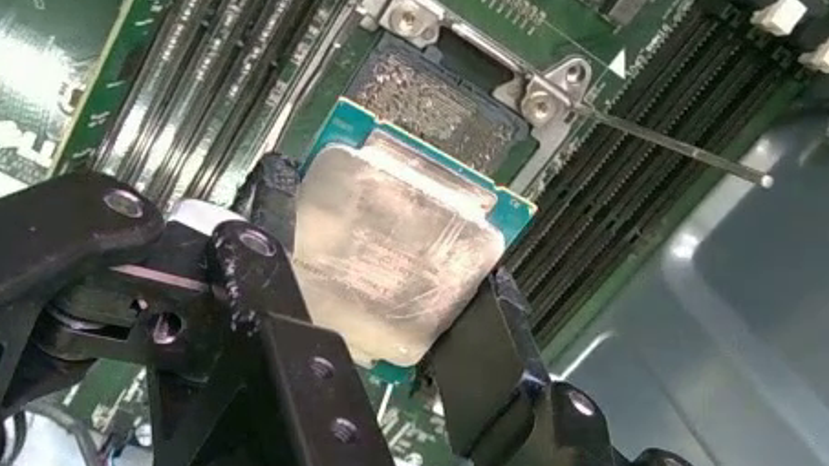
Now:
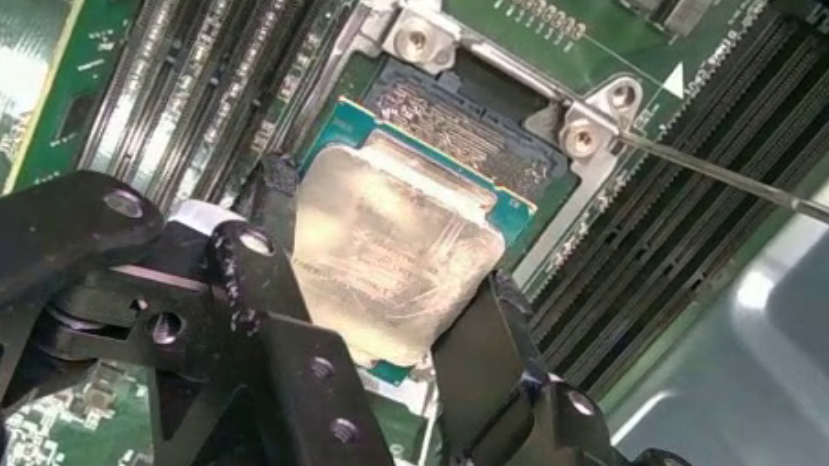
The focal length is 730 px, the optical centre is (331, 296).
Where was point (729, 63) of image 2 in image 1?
[663, 51]
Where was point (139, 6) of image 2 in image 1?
out of view
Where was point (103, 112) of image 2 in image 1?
[146, 66]
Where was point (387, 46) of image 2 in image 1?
[383, 22]
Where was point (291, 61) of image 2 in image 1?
[304, 31]
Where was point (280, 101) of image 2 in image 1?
[293, 64]
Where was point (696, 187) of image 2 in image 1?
[634, 153]
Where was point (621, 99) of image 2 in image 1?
[574, 77]
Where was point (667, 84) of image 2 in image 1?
[611, 66]
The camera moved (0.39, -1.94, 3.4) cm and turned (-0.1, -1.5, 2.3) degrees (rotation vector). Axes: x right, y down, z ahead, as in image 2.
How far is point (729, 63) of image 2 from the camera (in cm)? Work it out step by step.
Match in image 1: (663, 51)
Lens distortion: small
Without the rotation = (663, 51) rotated by (0.1, 1.5, -2.3) degrees = (676, 33)
Parallax in x = 676 − 729 = -53 px
Pixels from centre = 676 − 331 = 345 px
Depth = (focal length × move right − pixels from centre × move ahead) ÷ parallax = (730 × 0.39 − 345 × 3.4) ÷ (-53) = (284.7 − 1173) ÷ (-53) = -888.3 ÷ (-53) = 16.8 cm
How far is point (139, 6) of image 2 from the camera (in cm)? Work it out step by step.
Match in image 1: out of view, so can't triangulate
Depth ≈ 14.8 cm
